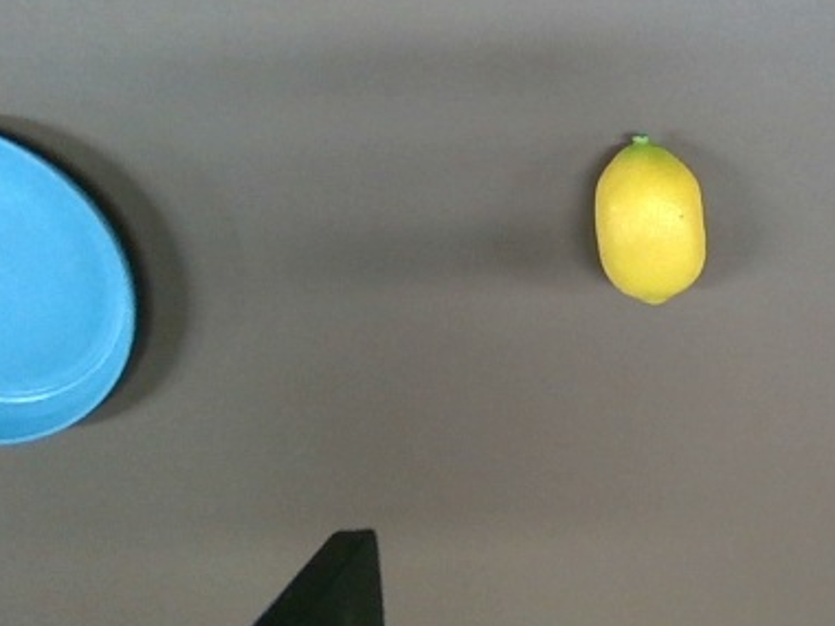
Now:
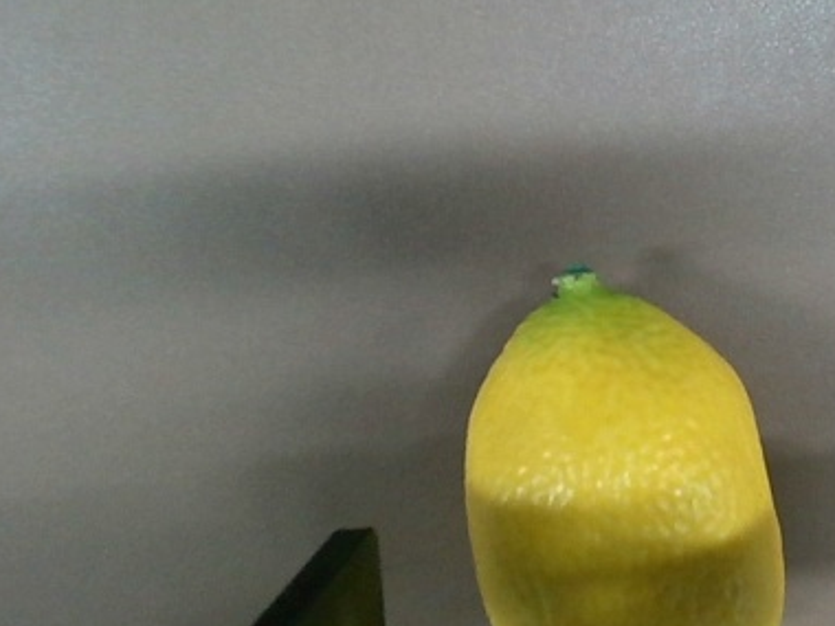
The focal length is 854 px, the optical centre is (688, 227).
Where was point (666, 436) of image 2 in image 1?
[673, 191]
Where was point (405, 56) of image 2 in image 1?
[584, 41]
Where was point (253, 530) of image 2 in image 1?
[498, 225]
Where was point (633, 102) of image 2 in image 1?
[671, 69]
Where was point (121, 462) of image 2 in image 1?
[449, 191]
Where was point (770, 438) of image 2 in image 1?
[711, 209]
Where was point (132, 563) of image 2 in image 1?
[448, 233]
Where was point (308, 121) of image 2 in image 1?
[542, 63]
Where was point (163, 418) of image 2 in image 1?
[468, 175]
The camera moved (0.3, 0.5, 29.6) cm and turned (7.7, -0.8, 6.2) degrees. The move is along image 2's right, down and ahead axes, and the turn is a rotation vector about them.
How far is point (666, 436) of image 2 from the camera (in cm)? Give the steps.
Same point in image 1: (673, 191)
Lens distortion: small
Without the rotation = (673, 191) rotated by (-7.7, 0.8, -6.2) degrees = (687, 307)
Disparity in y = 307 - 436 = -129 px
Pixels from centre = 307 - 227 = 80 px
Depth = (focal length · move down - pixels from centre · move ahead) / disparity = (854 · 0.5 - 80 · 29.6) / (-129) = (427 - 2368) / (-129) = -1941 / (-129) = 15.0 cm
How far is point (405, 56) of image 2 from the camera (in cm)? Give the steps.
Same point in image 1: (584, 41)
Lens distortion: small
Without the rotation = (584, 41) rotated by (-7.7, 0.8, -6.2) degrees = (585, 170)
Disparity in x = 585 - 405 = 180 px
Pixels from centre = 585 - 688 = -103 px
Depth = (focal length · move right - pixels from centre · move ahead) / disparity = (854 · 0.3 - (-103) · 29.6) / 180 = (256.2 - (-3048.8)) / 180 = 3305 / 180 = 18.4 cm
